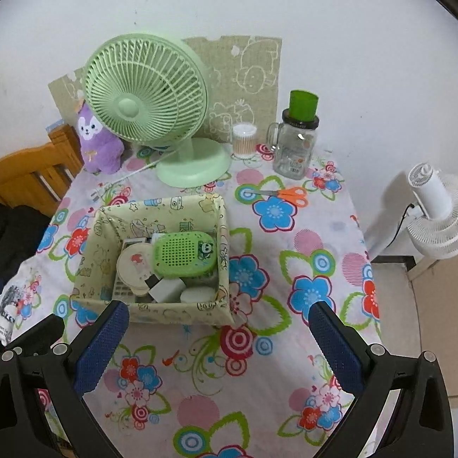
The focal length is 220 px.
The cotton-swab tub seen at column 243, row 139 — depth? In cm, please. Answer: Roughly 44cm.
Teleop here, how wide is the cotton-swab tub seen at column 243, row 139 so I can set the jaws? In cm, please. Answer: Roughly 6cm.
